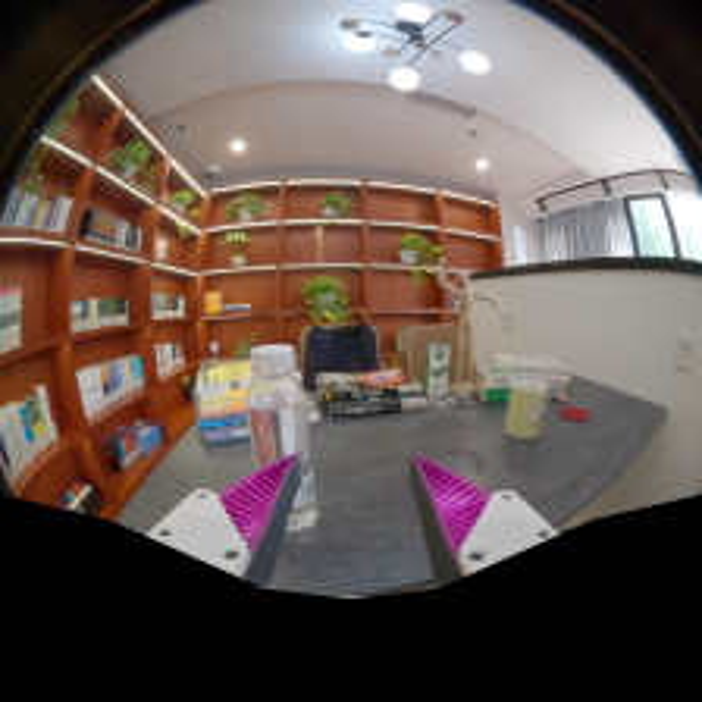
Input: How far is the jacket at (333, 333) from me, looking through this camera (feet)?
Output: 4
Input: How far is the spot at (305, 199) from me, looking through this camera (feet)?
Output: 8
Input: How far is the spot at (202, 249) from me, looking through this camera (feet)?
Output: 7
